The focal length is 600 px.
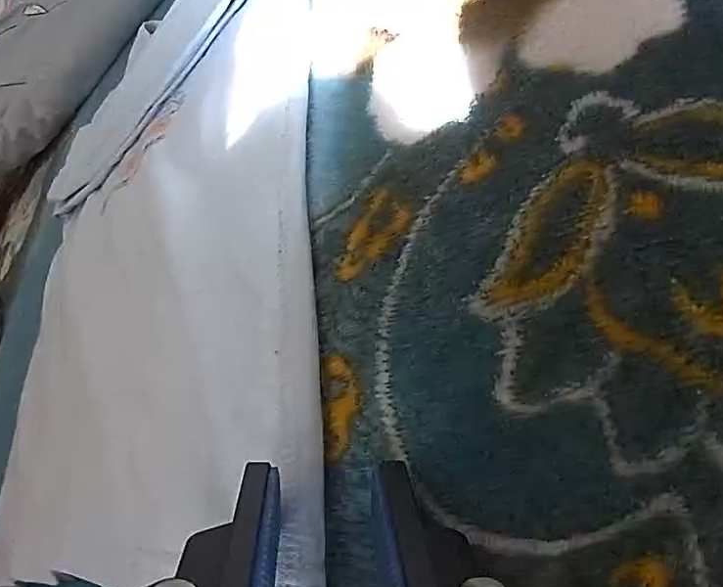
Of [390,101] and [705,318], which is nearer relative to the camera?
[705,318]

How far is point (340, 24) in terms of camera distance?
0.215 meters

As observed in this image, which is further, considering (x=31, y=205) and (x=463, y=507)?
(x=31, y=205)

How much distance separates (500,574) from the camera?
0.095 m

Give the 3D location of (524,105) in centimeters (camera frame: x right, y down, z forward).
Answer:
(3.7, -4.3, 12.8)

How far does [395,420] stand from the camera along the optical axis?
12.7 cm

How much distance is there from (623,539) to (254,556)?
2.33 inches

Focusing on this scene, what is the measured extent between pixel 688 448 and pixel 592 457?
1.7cm

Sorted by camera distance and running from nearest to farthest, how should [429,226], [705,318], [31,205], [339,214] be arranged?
[705,318]
[429,226]
[339,214]
[31,205]

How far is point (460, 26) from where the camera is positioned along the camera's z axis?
0.517 ft

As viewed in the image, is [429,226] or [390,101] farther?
[390,101]

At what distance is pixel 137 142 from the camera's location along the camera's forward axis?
397 millimetres

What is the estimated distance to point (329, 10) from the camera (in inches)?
9.06

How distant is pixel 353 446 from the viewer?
0.440ft

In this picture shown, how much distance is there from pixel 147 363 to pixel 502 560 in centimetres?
17.2

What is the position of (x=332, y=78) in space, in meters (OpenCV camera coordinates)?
(-0.010, -0.076, 0.202)

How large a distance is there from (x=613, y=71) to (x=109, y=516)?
22.7 centimetres

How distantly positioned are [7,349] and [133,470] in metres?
0.427

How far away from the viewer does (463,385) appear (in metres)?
0.117

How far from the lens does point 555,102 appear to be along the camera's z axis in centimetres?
12.1

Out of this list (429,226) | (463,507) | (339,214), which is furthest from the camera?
(339,214)

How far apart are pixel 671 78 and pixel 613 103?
13 mm

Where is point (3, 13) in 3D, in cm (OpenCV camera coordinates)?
(-65.4, -53.8, 88.7)
